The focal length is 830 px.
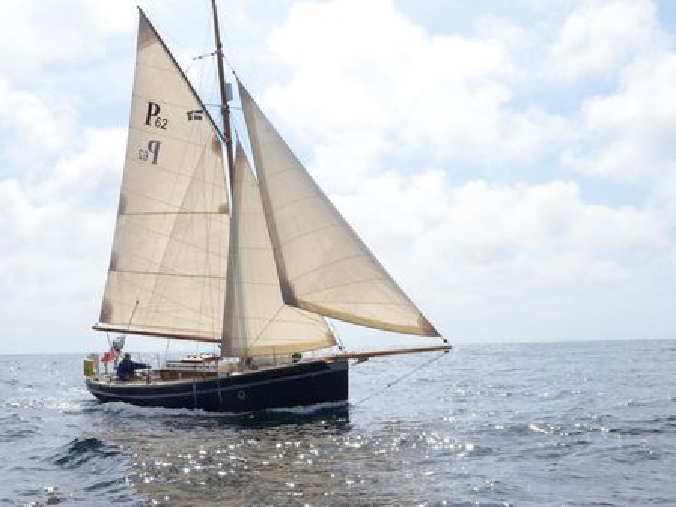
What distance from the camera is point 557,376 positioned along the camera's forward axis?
57038mm

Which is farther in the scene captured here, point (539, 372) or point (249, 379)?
point (539, 372)

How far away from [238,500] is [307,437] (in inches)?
332

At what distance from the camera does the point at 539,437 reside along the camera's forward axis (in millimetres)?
25609

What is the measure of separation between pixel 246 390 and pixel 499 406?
11.2 m

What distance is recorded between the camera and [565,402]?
3624cm

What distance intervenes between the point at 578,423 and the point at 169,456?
45.6 feet

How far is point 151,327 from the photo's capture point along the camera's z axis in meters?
36.0

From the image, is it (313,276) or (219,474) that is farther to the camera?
(313,276)

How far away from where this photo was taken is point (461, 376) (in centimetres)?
6142

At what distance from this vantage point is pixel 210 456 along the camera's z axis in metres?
22.8

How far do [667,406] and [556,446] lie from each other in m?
11.1

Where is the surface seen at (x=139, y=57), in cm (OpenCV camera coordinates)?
(-851, -838, 3544)

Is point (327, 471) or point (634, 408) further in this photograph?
point (634, 408)

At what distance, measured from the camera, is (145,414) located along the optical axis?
33.6 metres

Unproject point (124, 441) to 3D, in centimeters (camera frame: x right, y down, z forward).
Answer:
(-678, 596, 2622)

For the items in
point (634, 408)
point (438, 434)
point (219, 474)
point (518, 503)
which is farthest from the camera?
point (634, 408)

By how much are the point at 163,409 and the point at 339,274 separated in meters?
10.7

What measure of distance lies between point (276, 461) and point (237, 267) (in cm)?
1094

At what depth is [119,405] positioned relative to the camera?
36260 millimetres

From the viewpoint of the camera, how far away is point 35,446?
26782mm

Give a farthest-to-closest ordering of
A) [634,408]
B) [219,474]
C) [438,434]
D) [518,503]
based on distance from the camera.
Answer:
[634,408]
[438,434]
[219,474]
[518,503]

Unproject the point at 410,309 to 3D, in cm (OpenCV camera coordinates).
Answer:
(242, 187, 2798)
